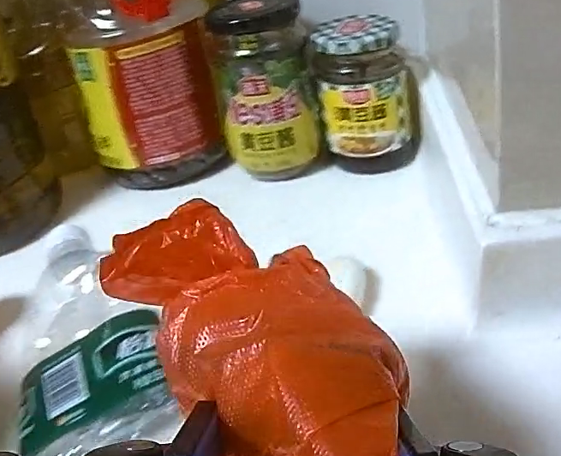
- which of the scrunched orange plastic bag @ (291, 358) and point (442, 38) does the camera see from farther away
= point (442, 38)
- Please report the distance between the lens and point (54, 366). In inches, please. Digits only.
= 12
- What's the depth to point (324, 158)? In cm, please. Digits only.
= 47
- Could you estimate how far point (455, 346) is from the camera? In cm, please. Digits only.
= 29
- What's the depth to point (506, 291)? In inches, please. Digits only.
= 11
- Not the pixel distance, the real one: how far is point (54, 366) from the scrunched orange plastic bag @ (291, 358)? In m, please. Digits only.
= 0.21
